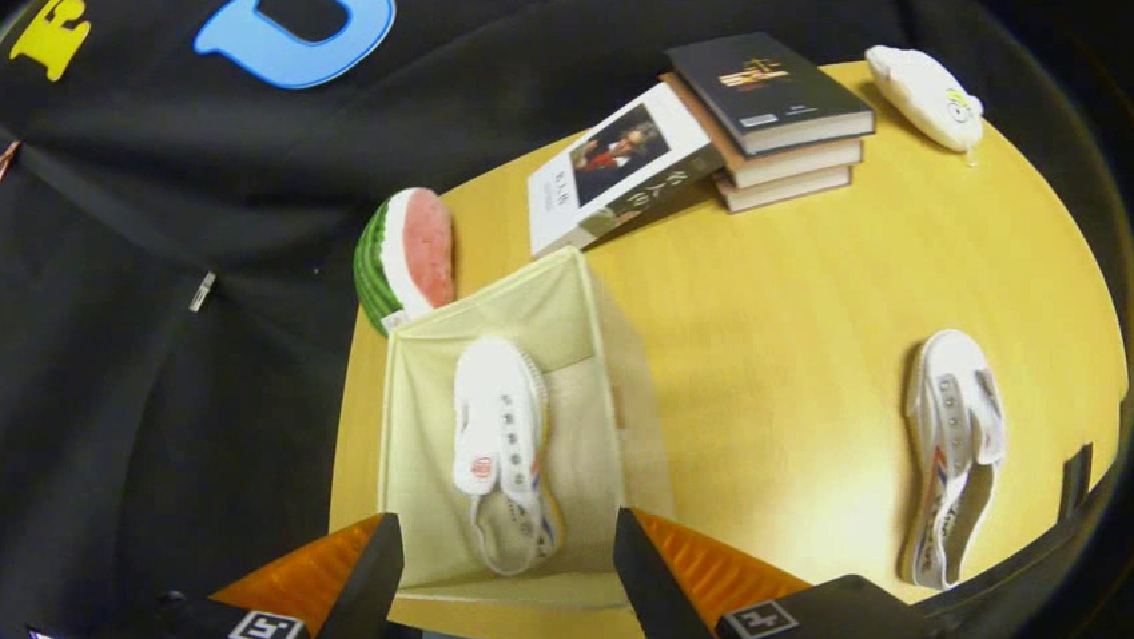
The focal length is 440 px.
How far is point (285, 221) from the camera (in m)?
0.85
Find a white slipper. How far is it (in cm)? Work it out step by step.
Location: (500, 381)
Opposite edges: (453, 461), (543, 450)
Apparent span = √((543 − 453)² + (461 − 450)²) = 91 px
Actual span ≈ 8.1 cm
Depth = focal length × actual span ÷ apparent span = 440 × 8.1 ÷ 91 = 39.2 cm
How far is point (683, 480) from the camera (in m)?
0.36
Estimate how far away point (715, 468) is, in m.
0.35
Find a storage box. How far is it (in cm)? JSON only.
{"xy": [546, 308], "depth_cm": 36.0}
